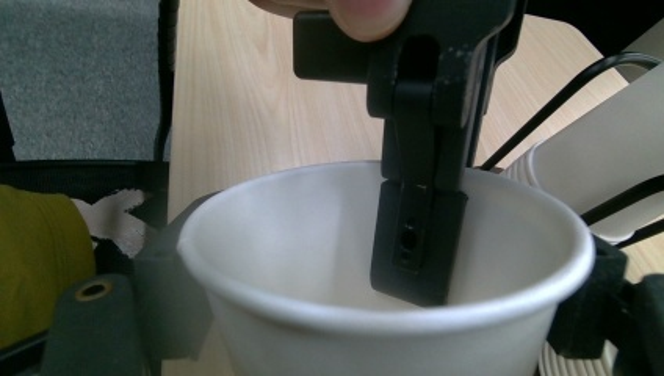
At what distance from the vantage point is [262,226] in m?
0.095

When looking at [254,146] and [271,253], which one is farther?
[254,146]

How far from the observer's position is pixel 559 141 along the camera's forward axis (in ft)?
0.653

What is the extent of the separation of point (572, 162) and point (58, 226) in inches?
12.81

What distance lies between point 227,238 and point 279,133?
180 millimetres

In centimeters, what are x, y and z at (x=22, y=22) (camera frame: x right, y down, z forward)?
(-98.8, -53.3, 108.8)

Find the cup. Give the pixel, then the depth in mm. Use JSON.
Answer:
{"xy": [337, 253], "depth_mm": 109}

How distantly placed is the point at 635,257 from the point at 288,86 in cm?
32.6

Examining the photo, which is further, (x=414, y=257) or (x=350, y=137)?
(x=350, y=137)

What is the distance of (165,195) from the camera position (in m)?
0.299

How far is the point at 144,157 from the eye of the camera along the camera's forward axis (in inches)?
37.33

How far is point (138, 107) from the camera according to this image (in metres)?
1.040

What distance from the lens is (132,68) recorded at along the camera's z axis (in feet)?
3.660

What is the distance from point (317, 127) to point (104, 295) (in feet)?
0.724

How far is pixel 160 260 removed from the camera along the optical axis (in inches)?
2.55

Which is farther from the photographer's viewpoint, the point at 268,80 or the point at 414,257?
the point at 268,80

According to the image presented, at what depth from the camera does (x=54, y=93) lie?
0.982 meters

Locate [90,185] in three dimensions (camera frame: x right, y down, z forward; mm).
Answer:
(-236, -3, 332)
